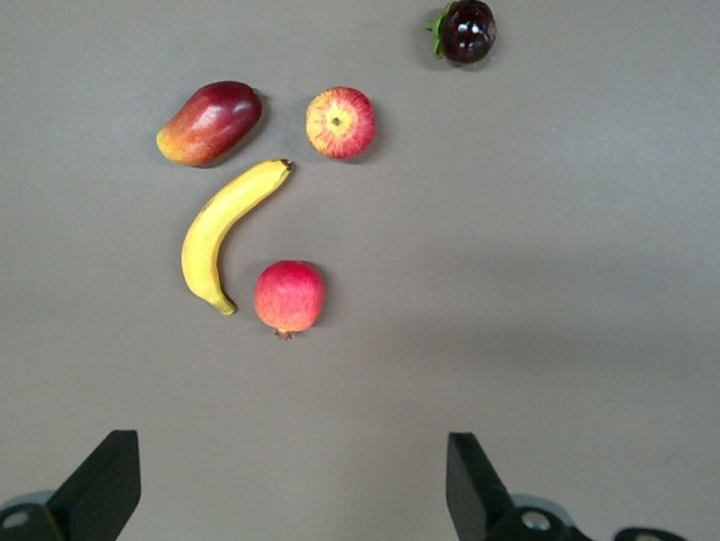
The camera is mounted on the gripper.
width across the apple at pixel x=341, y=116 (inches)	2.7
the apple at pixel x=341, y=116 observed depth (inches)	20.6
